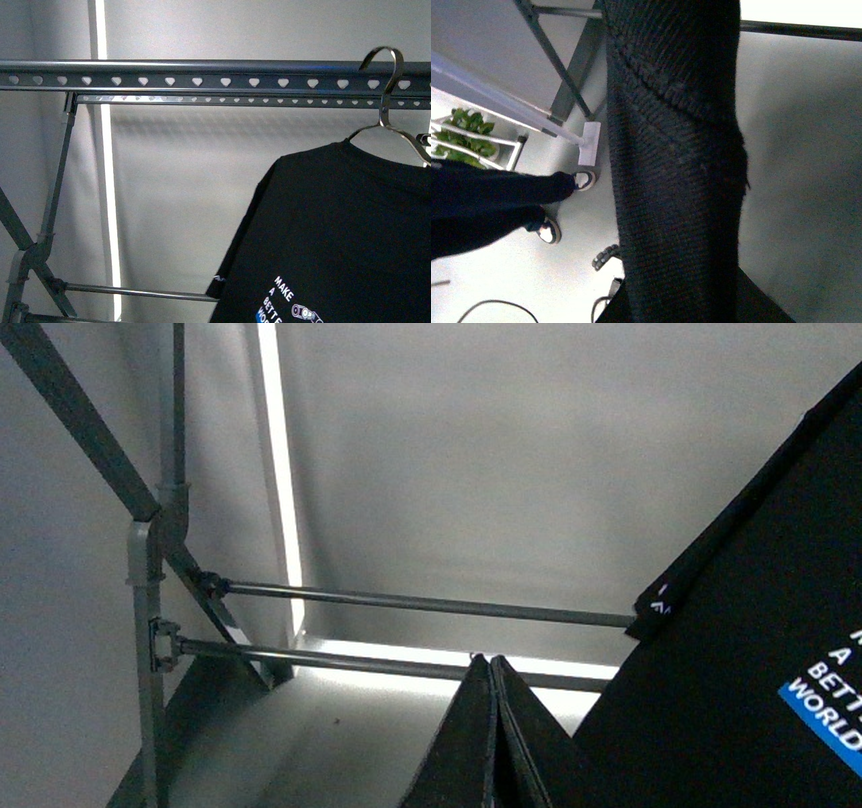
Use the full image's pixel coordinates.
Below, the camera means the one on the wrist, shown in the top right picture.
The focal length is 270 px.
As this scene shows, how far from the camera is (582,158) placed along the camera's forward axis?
128.8cm

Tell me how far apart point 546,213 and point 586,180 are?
0.286 meters

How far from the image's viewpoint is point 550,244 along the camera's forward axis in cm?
130.7

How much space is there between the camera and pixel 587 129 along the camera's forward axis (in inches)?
51.25

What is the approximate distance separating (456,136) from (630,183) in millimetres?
1585

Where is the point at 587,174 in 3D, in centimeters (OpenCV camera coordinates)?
(-28.0, 4.6, 127.5)

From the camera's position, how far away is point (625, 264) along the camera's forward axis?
0.069m

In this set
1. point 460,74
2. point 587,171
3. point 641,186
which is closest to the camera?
point 641,186

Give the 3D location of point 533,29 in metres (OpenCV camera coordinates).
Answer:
(-0.385, -0.463, 0.906)

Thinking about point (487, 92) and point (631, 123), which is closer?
point (631, 123)

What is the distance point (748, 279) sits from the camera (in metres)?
0.072

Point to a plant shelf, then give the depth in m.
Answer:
(466, 133), 1.323 m

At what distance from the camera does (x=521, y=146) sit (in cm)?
145.0

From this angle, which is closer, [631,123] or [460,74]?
[631,123]

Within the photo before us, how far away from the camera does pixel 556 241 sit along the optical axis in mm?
1290

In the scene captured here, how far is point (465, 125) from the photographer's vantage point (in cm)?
133.8

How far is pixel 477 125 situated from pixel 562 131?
1.792 ft

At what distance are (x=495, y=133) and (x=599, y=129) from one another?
629 millimetres
